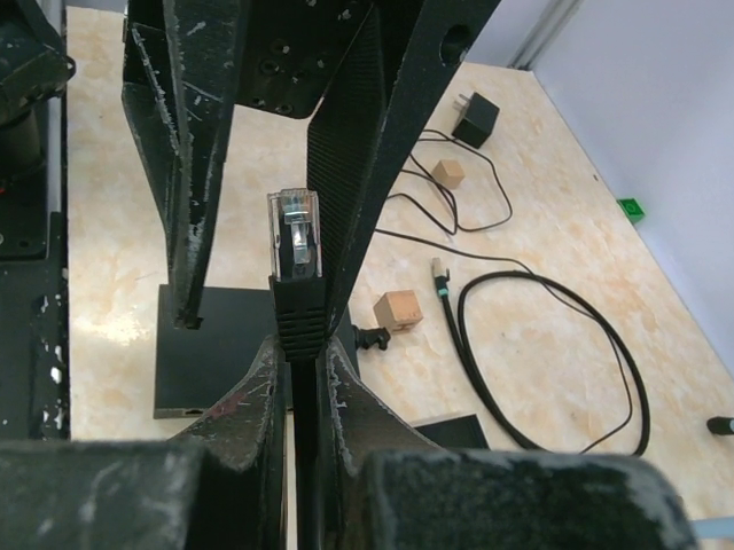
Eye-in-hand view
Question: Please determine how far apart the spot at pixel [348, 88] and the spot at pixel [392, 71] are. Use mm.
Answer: 20

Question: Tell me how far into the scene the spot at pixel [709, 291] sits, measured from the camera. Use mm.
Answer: 680

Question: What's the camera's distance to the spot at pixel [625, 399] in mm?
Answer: 540

